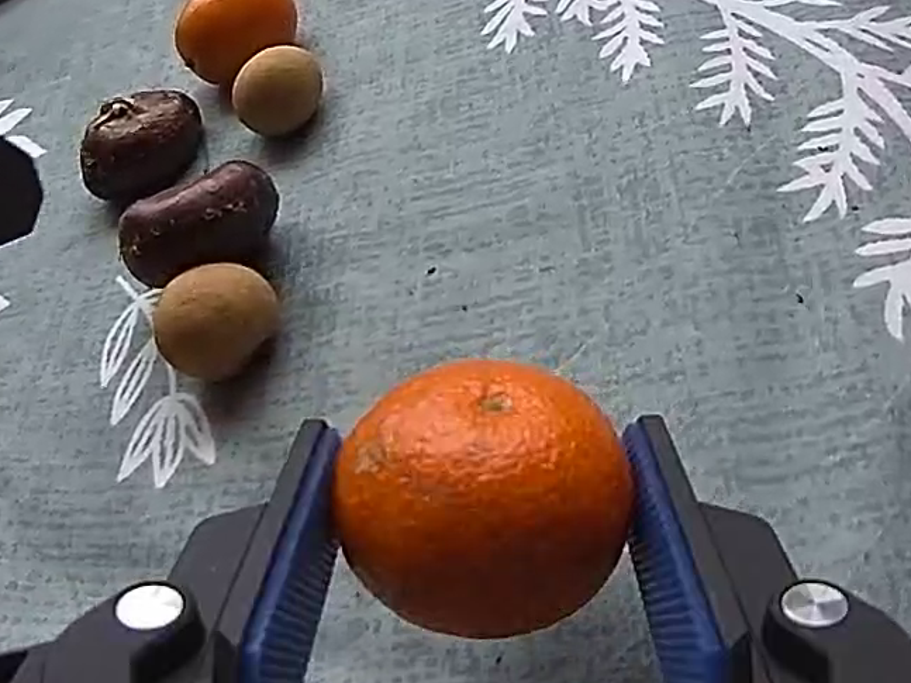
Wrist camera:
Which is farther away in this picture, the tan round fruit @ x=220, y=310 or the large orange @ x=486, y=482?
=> tan round fruit
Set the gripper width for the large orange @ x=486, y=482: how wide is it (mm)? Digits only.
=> 37
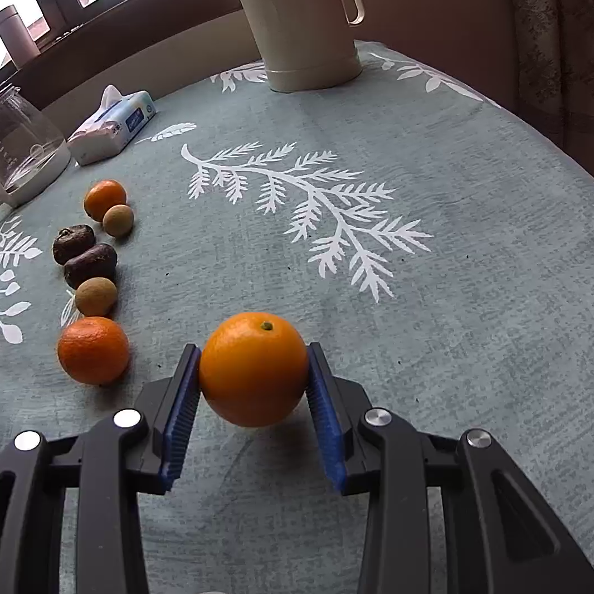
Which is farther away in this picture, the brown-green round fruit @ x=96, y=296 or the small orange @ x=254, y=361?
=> brown-green round fruit
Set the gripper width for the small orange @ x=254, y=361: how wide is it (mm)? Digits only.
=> 35
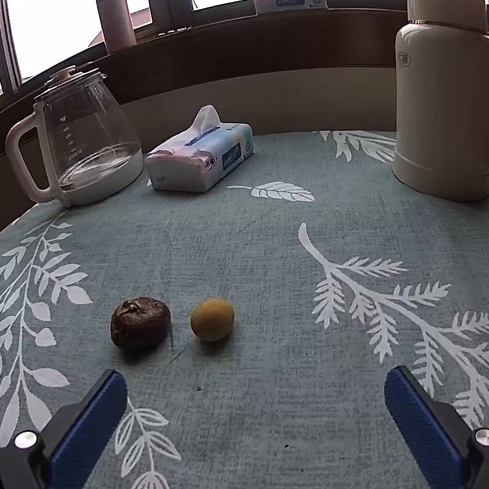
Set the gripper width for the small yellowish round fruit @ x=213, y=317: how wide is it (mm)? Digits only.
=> 27
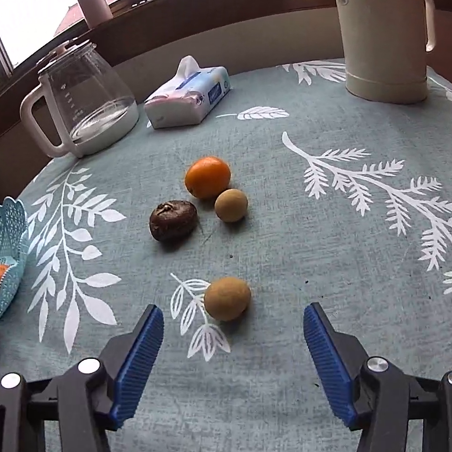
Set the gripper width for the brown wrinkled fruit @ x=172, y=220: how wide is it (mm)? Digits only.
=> 41
